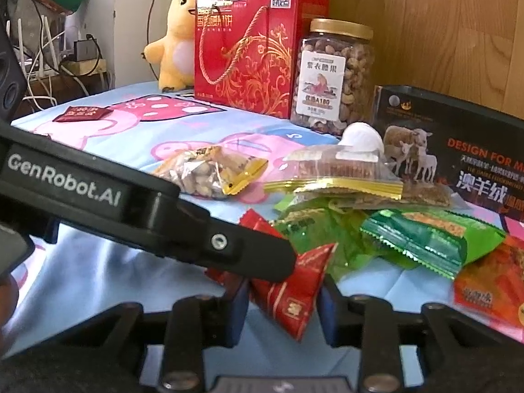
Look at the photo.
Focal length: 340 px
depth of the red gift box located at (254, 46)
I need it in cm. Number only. 46.6
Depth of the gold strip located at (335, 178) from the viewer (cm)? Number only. 21.3
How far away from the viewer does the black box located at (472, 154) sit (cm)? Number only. 27.0
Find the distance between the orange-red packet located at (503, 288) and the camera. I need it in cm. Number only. 16.4
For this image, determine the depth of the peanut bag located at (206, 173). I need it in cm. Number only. 25.0
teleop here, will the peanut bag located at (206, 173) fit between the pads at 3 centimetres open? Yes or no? no
